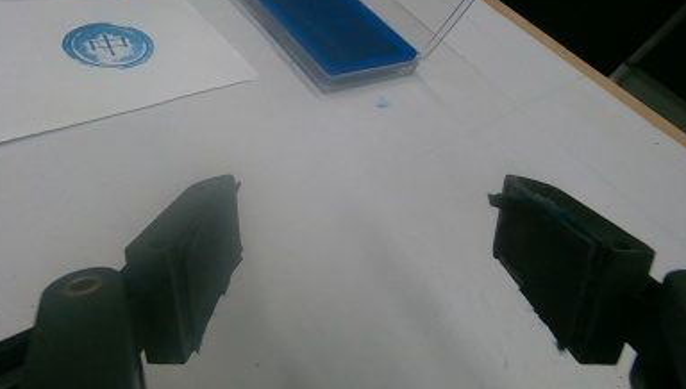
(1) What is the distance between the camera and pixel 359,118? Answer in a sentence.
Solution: It's roughly 0.240 m from the lens.
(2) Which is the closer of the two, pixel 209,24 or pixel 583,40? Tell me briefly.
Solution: Looks like pixel 209,24.
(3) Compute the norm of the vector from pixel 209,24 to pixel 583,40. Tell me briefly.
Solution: Around 1.749 m, point to point.
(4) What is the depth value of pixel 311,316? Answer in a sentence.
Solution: It's 0.153 m away.
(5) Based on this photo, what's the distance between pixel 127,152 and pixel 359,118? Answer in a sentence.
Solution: That's roughly 0.130 m.
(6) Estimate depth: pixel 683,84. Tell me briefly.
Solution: About 1.356 m from the camera.
